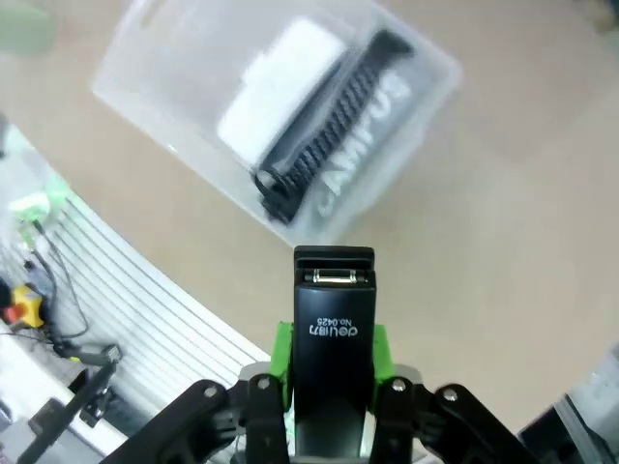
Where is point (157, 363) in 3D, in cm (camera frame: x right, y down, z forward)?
(-32.9, 27.4, 71.9)

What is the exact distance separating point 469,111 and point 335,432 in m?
0.315

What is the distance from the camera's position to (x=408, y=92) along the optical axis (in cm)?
31.5

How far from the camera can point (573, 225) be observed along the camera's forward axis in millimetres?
311

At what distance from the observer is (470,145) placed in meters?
0.317

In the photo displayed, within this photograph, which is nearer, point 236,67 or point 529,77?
point 529,77

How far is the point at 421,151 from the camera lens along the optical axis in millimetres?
330

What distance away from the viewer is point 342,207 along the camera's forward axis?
36.4 cm

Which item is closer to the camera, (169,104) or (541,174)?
(541,174)

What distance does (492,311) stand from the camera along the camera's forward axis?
0.365m

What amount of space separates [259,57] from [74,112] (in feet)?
0.956

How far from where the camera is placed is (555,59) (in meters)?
0.262

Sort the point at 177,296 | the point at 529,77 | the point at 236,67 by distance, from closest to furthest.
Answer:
the point at 529,77, the point at 236,67, the point at 177,296

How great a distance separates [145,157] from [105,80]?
0.127m

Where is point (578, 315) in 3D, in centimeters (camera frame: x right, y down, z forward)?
(34.3, 9.1, 33.8)

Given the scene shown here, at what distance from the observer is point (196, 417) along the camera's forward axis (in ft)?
0.284

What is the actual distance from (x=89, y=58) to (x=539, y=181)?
579mm
